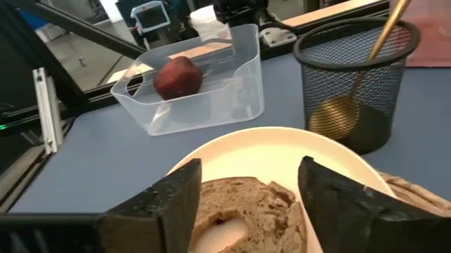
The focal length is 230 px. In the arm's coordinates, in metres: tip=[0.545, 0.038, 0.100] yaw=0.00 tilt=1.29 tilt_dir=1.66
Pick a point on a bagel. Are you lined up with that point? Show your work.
Bagel: pixel (246, 210)
Spot straight below the gripper: (271, 232)
Offset right in the picture ≈ -0.015 m
Offset up in the picture ≈ 0.018 m
Picture right, in the arm's axes = (cos(yaw), sin(yaw)) = (cos(0.00), sin(0.00)) = (1.000, 0.000)
Picture up, in the arm's axes = (-sin(yaw), cos(yaw)) = (0.000, 1.000)
Move = offset right · picture right + offset up · picture up = -0.015 · (1.000, 0.000) + 0.018 · (0.000, 1.000) = (-0.015, 0.018) m
New position = tip + move = (0.545, 0.038) + (-0.015, 0.018) = (0.530, 0.056) m
Length of the move = √((-0.015)² + 0.018²) = 0.023 m
Lined up (within 0.02 m)? 0.023 ≥ 0.02, so no
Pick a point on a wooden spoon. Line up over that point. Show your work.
Wooden spoon: pixel (337, 118)
Spot straight below the gripper: (271, 232)
Offset right in the picture ≈ 0.071 m
Offset up in the picture ≈ 0.082 m
Picture right, in the arm's axes = (cos(yaw), sin(yaw)) = (cos(0.00), sin(0.00)) = (1.000, 0.000)
Picture up, in the arm's axes = (-sin(yaw), cos(yaw)) = (0.000, 1.000)
Move = offset right · picture right + offset up · picture up = 0.071 · (1.000, 0.000) + 0.082 · (0.000, 1.000) = (0.071, 0.082) m
New position = tip + move = (0.545, 0.038) + (0.071, 0.082) = (0.616, 0.120) m
Length of the move = √(0.071² + 0.082²) = 0.108 m
Lined up already (within 0.02 m)? 0.108 ≥ 0.02, so no
